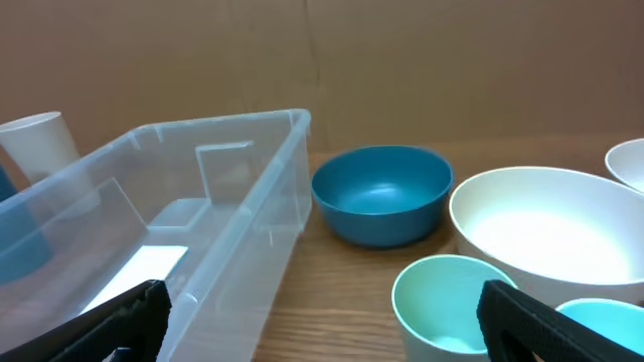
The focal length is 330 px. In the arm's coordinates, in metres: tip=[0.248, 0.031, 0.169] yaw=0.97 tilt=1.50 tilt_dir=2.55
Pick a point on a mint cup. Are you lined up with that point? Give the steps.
Mint cup: pixel (437, 290)
Where the gripper would land, going straight down: below the image
Offset right in the image: about 0.071 m
Offset up in the image: about 0.110 m
Image right, in the arm's axes = (cos(yaw), sin(yaw)) = (cos(0.97), sin(0.97)) = (0.565, 0.825)
Image up, in the arm's axes = (-sin(yaw), cos(yaw)) = (-0.825, 0.565)
Move = offset right * image right + offset up * image up = 0.071 * (0.565, 0.825) + 0.110 * (-0.825, 0.565) = (-0.051, 0.121) m
Target = tip + move = (0.248, 0.031) + (-0.051, 0.121) = (0.197, 0.152) m
Length of the move = sqrt((-0.051)^2 + 0.121^2) = 0.131 m
Lined up (within 0.02 m)? 0.131 >= 0.02, so no
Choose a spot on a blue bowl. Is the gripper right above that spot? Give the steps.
Blue bowl: pixel (383, 184)
Where the gripper would land, going straight down: below the image
Offset right in the image: about 0.066 m
Offset up in the image: about 0.342 m
Image right, in the arm's axes = (cos(yaw), sin(yaw)) = (cos(0.97), sin(0.97)) = (0.565, 0.825)
Image up, in the arm's axes = (-sin(yaw), cos(yaw)) = (-0.825, 0.565)
Move = offset right * image right + offset up * image up = 0.066 * (0.565, 0.825) + 0.342 * (-0.825, 0.565) = (-0.245, 0.248) m
Target = tip + move = (0.248, 0.031) + (-0.245, 0.248) = (0.003, 0.279) m
Length of the move = sqrt((-0.245)^2 + 0.248^2) = 0.349 m
Lined up (within 0.02 m)? 0.349 >= 0.02, so no
